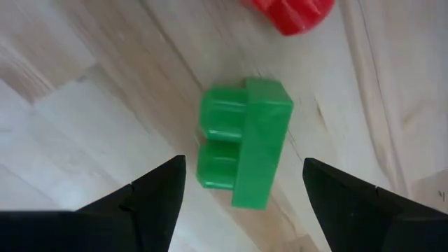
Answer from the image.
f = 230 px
Which way does the red brick at x=294, y=15 have to go in the picture to reach the glossy green brick at x=245, y=143? Up or down?
down

Can you tell me which way the gripper should slide sideways to line up with the red brick at x=294, y=15?
right

